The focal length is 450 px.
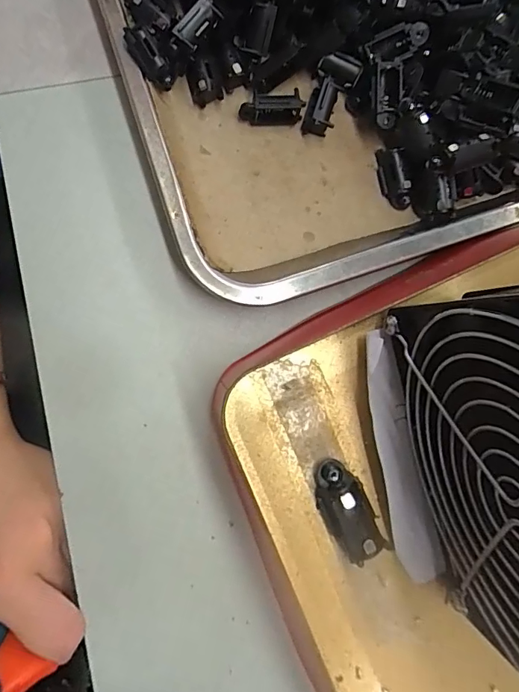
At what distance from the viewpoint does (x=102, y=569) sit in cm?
24.0

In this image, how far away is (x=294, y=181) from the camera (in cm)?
24.9

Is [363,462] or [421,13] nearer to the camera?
[363,462]

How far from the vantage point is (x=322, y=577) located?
196mm

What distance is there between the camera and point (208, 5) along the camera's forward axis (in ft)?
0.67

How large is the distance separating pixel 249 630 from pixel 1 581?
12.1 cm

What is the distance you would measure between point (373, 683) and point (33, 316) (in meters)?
0.22

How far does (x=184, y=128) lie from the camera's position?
23.7 cm

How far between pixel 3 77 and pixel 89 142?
0.06 metres

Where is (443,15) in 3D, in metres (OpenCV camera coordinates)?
(0.102, -0.183, 0.225)

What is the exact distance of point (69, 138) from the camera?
0.749ft

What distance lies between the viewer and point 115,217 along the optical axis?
0.24 m

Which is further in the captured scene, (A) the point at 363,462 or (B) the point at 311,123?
(B) the point at 311,123

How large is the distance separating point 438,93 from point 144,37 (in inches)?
6.64

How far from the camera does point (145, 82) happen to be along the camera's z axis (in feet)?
0.72

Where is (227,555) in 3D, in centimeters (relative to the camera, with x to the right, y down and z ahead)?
(-1.8, 10.3, 25.4)

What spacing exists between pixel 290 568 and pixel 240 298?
4.60 inches

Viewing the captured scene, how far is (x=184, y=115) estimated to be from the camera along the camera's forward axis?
23.8 cm

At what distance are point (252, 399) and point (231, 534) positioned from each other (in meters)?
0.10

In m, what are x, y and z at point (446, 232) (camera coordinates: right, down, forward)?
(0.102, -0.065, 0.247)

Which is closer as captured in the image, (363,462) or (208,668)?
(363,462)
